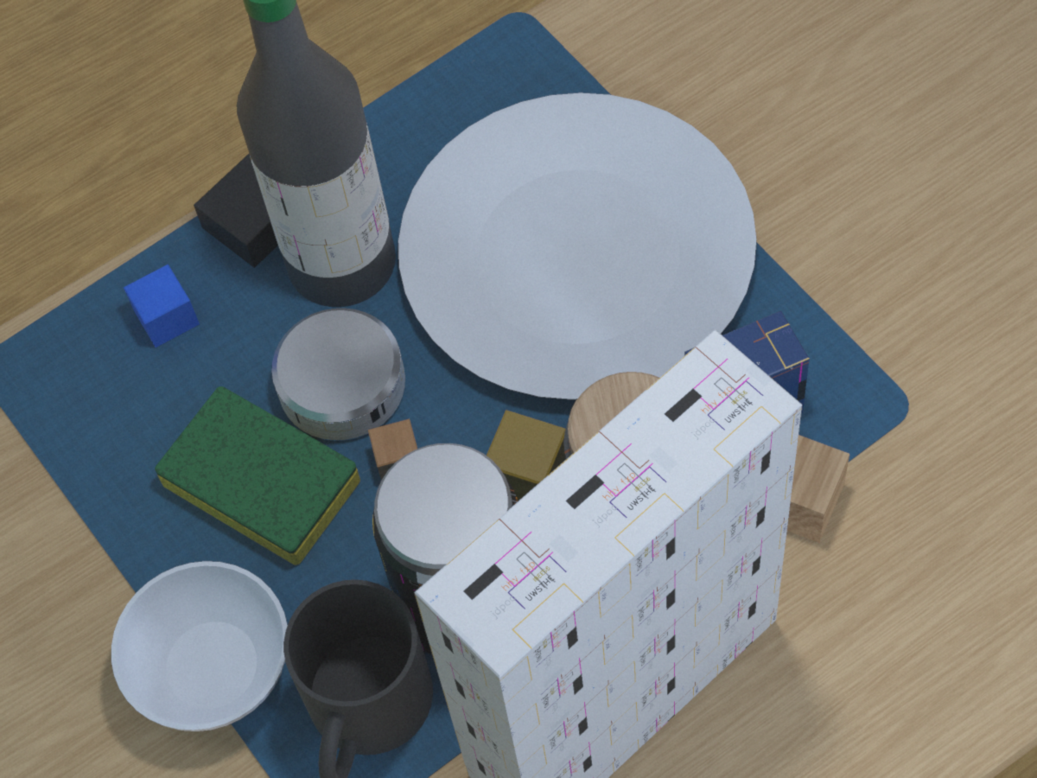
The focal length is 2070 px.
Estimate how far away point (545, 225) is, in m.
1.429
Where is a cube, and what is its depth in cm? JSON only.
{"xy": [391, 443], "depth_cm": 133.2}
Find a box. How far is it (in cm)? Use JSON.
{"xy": [620, 576], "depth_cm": 100.2}
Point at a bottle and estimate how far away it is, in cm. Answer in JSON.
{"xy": [314, 161], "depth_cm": 125.9}
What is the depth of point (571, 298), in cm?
140.0
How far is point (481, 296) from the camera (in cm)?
140.4
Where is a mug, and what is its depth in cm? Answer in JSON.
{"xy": [355, 664], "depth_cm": 128.9}
